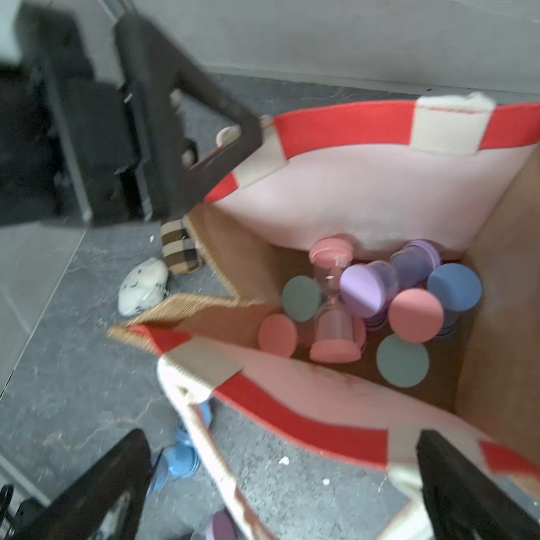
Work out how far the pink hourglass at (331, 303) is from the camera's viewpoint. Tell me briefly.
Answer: The depth is 10.9 in.
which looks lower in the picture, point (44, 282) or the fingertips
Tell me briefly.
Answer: The fingertips are lower in the picture.
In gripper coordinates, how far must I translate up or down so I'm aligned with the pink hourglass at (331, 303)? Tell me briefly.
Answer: Move 2.4 in down.
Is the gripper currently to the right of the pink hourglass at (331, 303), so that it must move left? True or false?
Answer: false
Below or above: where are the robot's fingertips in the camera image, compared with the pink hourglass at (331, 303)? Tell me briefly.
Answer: In the camera image, the robot's fingertips are below the pink hourglass at (331, 303).
